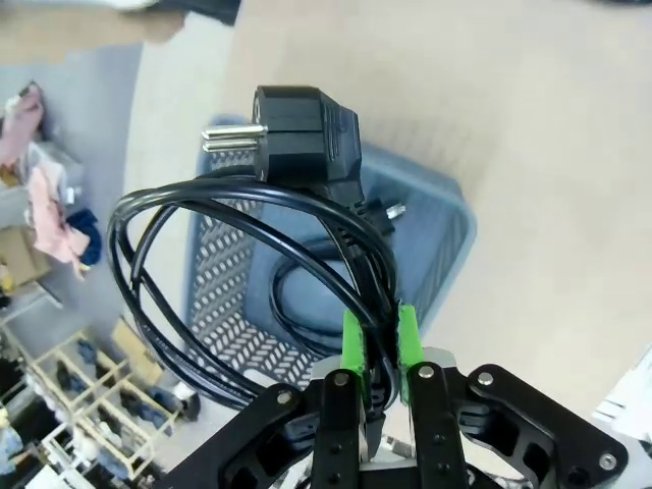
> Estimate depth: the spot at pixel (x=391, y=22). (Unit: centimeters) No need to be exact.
31 centimeters
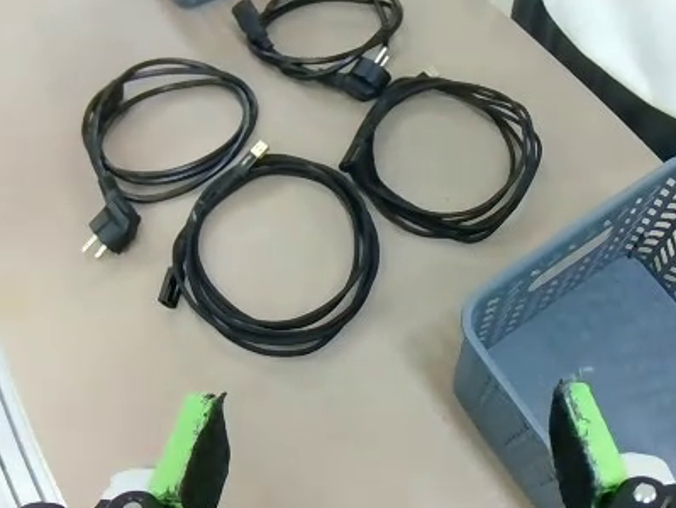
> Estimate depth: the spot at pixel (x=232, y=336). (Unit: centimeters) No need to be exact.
46 centimeters
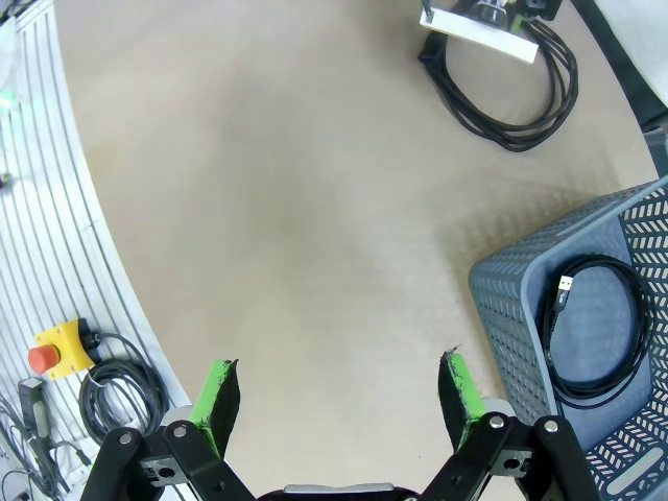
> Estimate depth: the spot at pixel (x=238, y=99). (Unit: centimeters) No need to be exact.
33 centimeters
